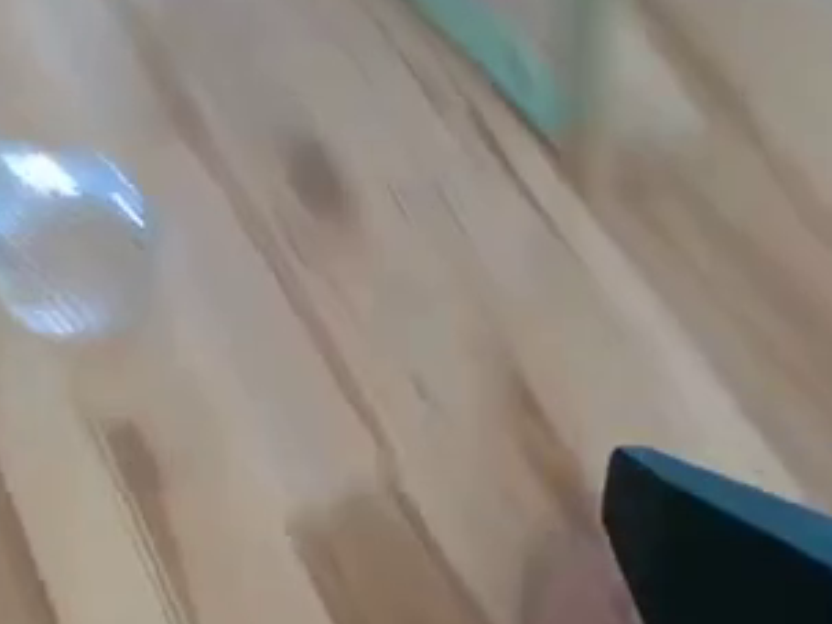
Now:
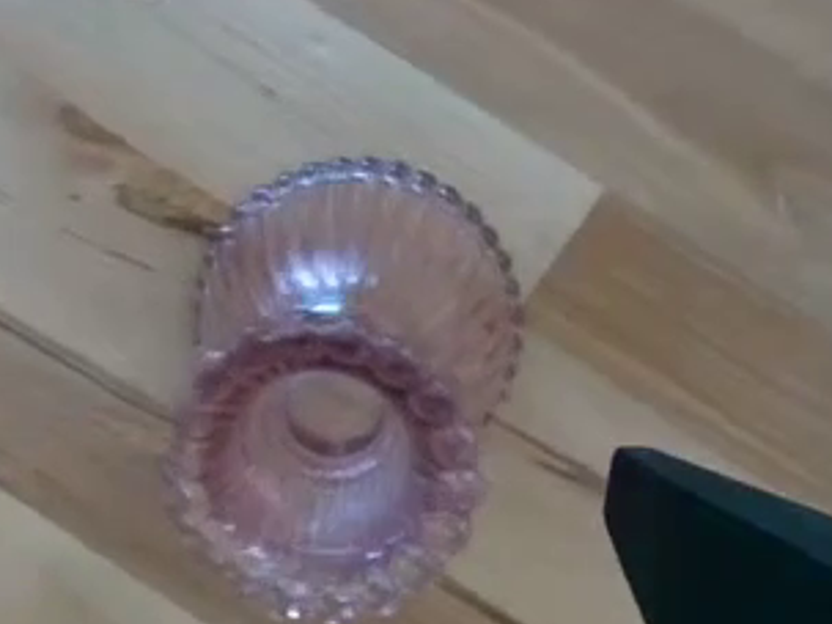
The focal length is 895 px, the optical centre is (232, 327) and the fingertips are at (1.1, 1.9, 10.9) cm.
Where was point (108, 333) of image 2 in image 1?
[462, 537]
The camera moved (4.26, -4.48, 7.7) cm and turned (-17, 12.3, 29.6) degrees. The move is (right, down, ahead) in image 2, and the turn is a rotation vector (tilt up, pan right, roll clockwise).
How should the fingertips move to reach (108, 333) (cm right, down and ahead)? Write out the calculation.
Same point in image 1: (462, 537)
Lens distortion: small
Corrected for the turn = (462, 537) rotated by (17, -12.3, -29.6) degrees = (274, 189)
Shift in x = 274 − 108 = 166 px
Pixels from centre = 274 − 232 = 42 px
Depth = (focal length × move right − pixels from centre × move ahead) / shift = (895 × 4.26 − 42 × 7.7) / 166 = (3812.7 − 323.4) / 166 = 3489.3 / 166 = 21.0 cm
Right of the camera = (x − centre x) × depth / focal length = (108 − 232) × 21.0 / 895 = -2.9 cm
Down from the camera = (y − centre y) × depth / focal length = (333 − 327) × 21.0 / 895 = 0.1 cm
From the fingertips = (right, down, depth) − fingertips = (-2.9, 0.1, 21.0) − (1.1, 1.9, 10.9) = (-4.0, -1.8, 10.1) cm
Would the fingertips close on that exact spot? no
